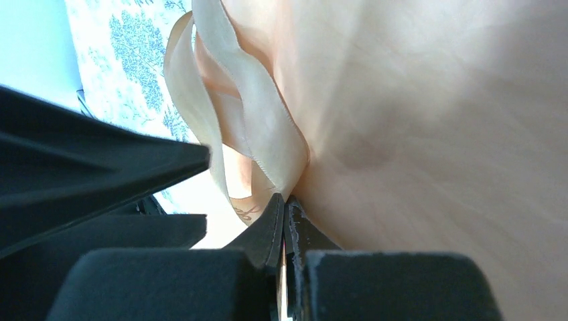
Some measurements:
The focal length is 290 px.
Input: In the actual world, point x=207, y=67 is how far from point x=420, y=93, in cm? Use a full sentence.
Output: As the crow flies, point x=207, y=67 to point x=420, y=93 is 11.3 cm.
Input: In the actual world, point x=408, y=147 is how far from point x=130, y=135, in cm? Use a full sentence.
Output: As the crow flies, point x=408, y=147 to point x=130, y=135 is 11.6 cm.
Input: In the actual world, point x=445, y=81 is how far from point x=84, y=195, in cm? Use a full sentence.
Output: As the crow flies, point x=445, y=81 to point x=84, y=195 is 13.0 cm.
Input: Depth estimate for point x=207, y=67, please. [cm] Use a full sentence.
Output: The camera is separated from point x=207, y=67 by 16.5 cm.
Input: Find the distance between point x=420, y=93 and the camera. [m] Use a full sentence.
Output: The distance between the lens and point x=420, y=93 is 0.118 m.
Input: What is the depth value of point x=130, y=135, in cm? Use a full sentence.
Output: The distance from the camera to point x=130, y=135 is 11.4 cm.
